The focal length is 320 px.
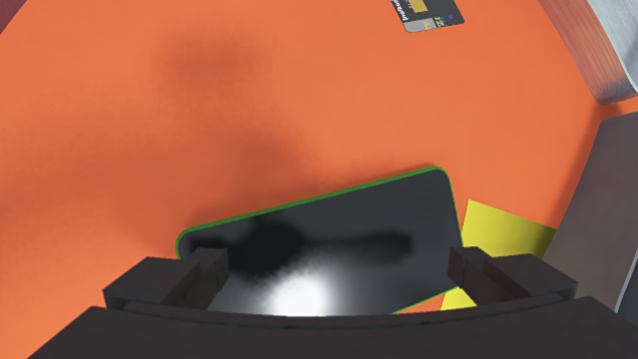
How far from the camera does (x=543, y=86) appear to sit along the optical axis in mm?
213

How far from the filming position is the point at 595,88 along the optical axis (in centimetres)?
22.0

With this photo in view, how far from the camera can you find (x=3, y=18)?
889mm

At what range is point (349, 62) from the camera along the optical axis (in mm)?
182

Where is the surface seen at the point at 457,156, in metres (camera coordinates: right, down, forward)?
(0.087, -0.015, 0.191)

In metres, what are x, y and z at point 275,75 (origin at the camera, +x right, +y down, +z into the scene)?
(-0.024, -0.058, 0.174)

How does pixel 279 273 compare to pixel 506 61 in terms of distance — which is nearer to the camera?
pixel 279 273

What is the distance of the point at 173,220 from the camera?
0.16 meters

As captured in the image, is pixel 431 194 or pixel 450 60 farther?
pixel 450 60

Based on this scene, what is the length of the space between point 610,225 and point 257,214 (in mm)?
230

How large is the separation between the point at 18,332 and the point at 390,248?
0.812ft

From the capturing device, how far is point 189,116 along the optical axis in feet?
0.54

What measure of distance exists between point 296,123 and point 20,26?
21.7 centimetres

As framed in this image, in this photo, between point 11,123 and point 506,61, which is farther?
point 506,61

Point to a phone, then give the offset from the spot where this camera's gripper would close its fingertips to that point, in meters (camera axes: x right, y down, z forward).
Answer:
(338,249), offset (0.000, -0.002, 0.022)

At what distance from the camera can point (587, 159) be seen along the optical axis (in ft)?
0.72

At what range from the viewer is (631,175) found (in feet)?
0.53

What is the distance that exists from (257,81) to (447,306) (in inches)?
6.95
